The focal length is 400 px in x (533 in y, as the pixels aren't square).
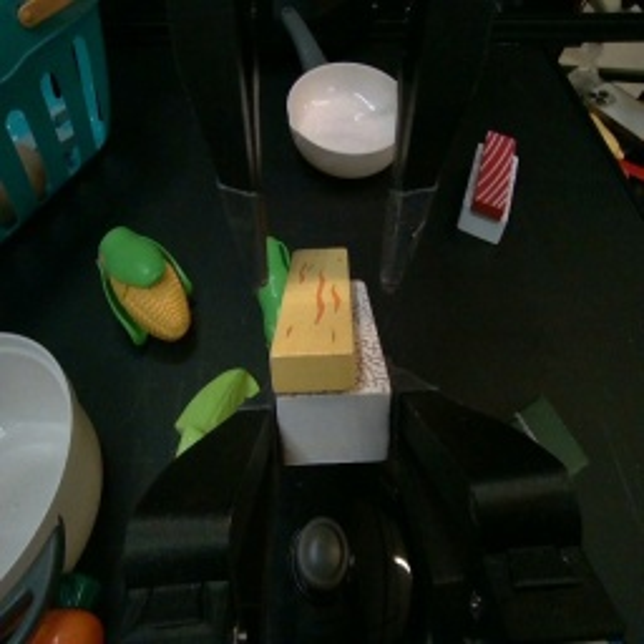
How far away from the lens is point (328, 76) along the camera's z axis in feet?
1.310

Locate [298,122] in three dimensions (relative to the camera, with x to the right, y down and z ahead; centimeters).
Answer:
(-2.4, -14.6, 37.8)

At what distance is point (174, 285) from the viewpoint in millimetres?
267

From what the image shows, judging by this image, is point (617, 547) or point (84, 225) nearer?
point (617, 547)

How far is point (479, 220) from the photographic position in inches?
12.52

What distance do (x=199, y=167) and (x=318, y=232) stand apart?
12.6cm

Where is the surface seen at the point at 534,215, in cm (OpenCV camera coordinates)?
(18.5, -7.2, 34.2)

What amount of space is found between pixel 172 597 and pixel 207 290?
245mm

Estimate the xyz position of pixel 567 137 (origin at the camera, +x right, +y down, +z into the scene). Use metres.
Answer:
(0.247, -0.143, 0.395)

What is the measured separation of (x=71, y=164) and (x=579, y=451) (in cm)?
41.2

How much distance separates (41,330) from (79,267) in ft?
0.153

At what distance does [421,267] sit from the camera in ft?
1.024

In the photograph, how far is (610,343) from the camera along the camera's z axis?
0.284 meters

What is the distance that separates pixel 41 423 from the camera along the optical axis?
24.4 cm

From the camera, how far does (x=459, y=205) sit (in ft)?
1.135

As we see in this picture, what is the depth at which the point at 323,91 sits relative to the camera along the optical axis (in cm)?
39.8

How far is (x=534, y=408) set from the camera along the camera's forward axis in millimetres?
216

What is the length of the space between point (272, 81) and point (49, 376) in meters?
0.321

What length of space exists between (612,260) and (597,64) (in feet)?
2.372

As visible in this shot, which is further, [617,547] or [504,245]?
[504,245]

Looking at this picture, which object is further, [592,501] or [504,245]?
[504,245]
